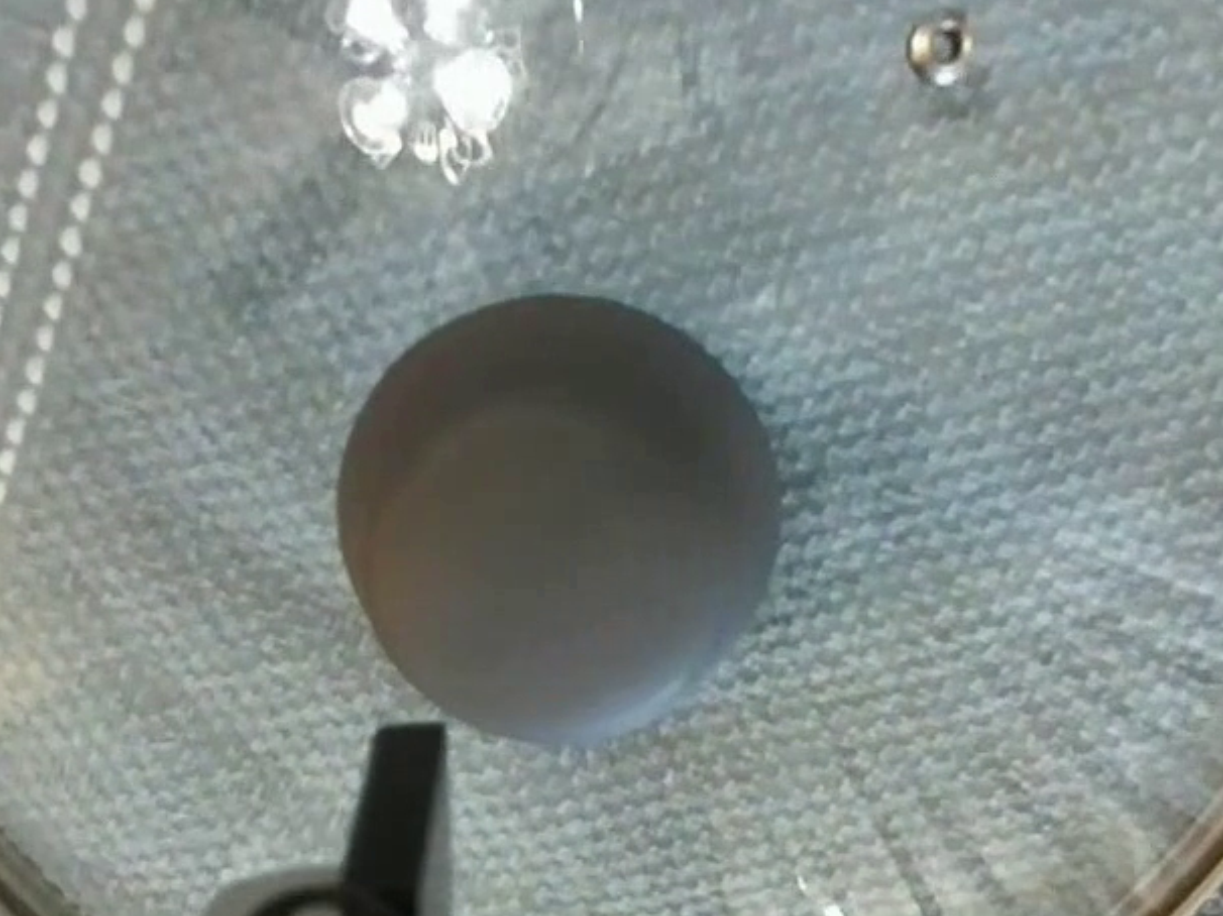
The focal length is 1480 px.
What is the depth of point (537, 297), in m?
0.23
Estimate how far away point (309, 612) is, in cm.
26.2
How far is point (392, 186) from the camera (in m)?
0.23
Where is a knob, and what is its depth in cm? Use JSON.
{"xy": [560, 515], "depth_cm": 20.9}
